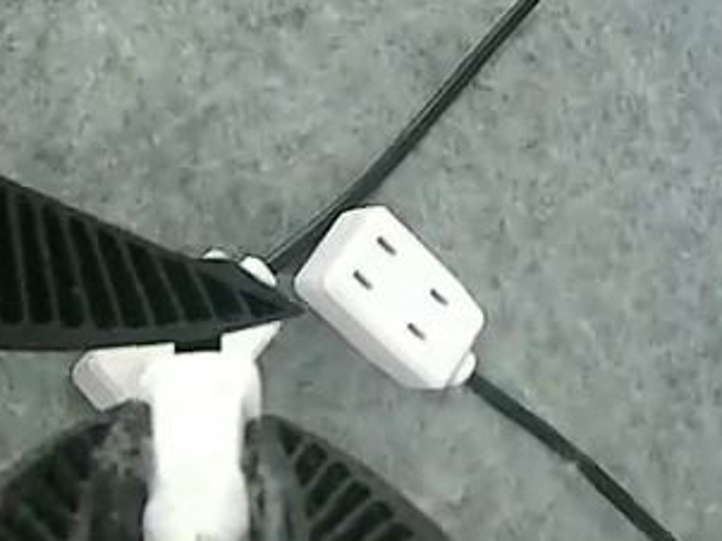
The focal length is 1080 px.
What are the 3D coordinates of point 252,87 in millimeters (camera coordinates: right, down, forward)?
(-31, -53, 308)

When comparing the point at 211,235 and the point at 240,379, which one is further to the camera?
the point at 211,235

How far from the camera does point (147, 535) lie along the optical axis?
11.7 centimetres

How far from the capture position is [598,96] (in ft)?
1.176

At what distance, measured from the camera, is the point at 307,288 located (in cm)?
29.0

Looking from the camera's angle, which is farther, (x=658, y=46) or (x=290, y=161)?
(x=658, y=46)

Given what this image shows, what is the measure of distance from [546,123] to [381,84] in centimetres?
5.8

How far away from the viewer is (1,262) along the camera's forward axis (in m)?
0.118

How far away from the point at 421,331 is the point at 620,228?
0.094m

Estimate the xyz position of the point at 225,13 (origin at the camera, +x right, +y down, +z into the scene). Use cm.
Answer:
(-3.9, -7.4, 30.9)

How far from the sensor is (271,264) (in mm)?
297

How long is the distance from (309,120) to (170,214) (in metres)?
0.052

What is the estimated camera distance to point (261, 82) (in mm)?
309

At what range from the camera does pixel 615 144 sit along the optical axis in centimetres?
35.7

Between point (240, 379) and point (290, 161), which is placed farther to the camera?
point (290, 161)

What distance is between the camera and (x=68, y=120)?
28.4 centimetres

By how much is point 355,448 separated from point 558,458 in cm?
6.5

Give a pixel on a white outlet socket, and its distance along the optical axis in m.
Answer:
[390,295], 0.288 m
